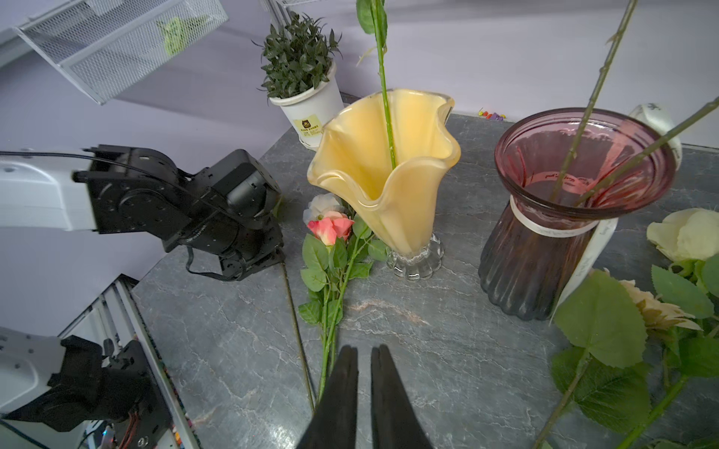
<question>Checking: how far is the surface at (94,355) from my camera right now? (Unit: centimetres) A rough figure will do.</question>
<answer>About 37 centimetres</answer>
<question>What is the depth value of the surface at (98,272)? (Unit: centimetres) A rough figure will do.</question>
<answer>About 57 centimetres</answer>
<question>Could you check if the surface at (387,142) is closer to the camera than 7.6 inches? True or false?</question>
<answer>False</answer>
